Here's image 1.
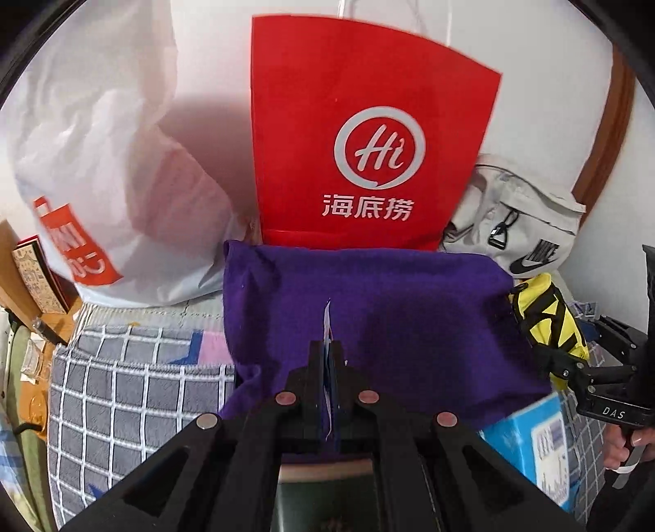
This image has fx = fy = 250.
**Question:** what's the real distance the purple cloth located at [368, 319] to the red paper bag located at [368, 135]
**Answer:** 183 mm

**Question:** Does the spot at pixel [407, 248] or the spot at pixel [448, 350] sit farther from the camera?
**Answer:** the spot at pixel [407, 248]

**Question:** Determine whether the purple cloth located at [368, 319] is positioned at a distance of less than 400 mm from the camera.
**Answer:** yes

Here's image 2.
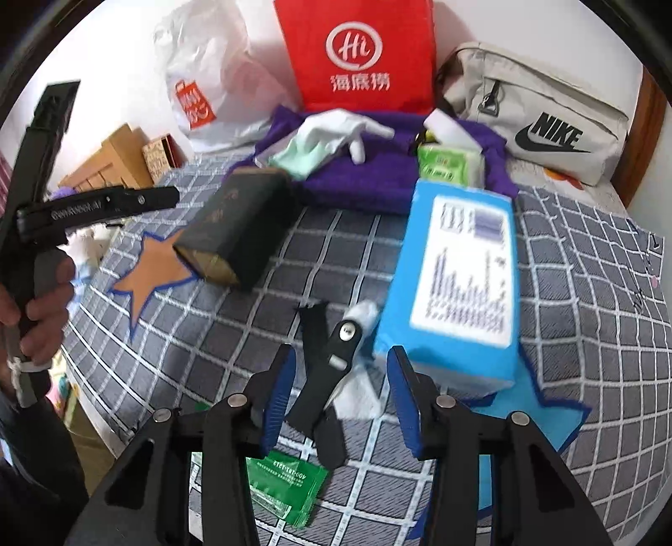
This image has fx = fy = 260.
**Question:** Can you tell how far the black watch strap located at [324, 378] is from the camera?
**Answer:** 169 mm

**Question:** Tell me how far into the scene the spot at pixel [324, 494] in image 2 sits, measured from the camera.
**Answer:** 140 mm

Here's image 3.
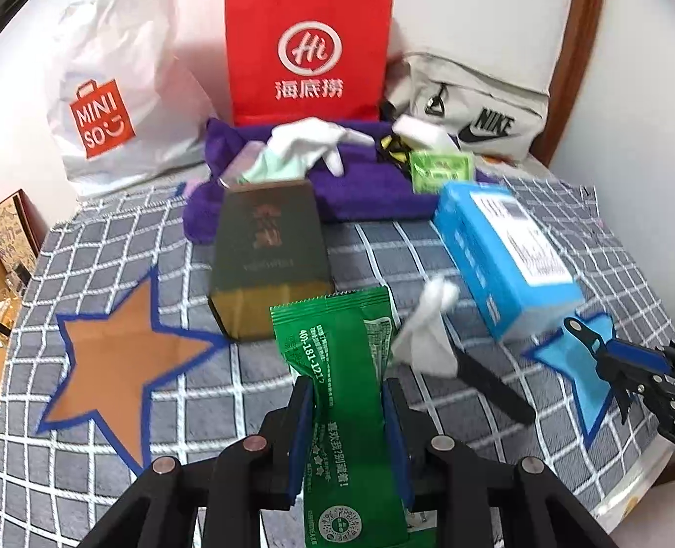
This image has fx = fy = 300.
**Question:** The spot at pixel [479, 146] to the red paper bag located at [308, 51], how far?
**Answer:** 328 mm

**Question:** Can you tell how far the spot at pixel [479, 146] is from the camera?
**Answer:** 465 mm

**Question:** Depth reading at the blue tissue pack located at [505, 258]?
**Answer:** 213 mm

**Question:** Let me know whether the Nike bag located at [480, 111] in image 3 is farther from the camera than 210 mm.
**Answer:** yes

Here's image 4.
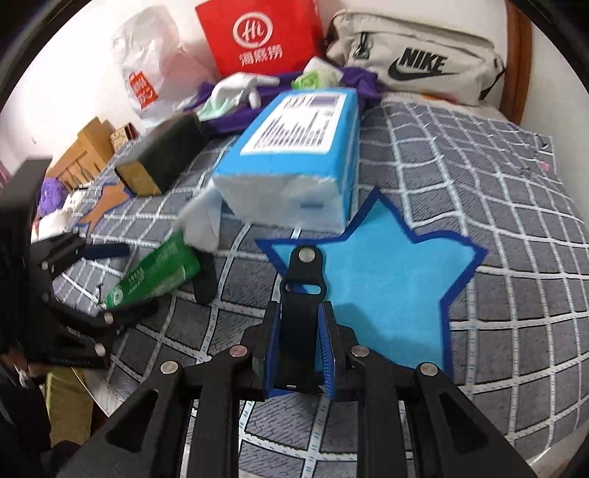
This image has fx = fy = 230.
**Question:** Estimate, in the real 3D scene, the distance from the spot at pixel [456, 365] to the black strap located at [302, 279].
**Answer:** 108 mm

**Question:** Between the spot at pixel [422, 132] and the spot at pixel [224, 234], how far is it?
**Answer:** 239 mm

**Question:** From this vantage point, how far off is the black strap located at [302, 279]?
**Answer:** 137 mm

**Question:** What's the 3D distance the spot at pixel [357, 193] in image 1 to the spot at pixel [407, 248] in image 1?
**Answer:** 104 mm

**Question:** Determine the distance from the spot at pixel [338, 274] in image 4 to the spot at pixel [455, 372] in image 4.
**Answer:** 96 mm

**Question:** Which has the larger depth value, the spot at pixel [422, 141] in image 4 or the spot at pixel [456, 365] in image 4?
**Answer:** the spot at pixel [422, 141] in image 4

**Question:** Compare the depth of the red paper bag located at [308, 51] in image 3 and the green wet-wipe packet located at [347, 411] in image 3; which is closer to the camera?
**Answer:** the green wet-wipe packet

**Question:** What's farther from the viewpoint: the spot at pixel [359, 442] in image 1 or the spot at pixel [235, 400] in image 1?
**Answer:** the spot at pixel [235, 400] in image 1

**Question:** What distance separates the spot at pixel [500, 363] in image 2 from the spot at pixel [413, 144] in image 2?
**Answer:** 301 mm

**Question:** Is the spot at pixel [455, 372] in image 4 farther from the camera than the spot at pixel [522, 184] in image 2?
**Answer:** no

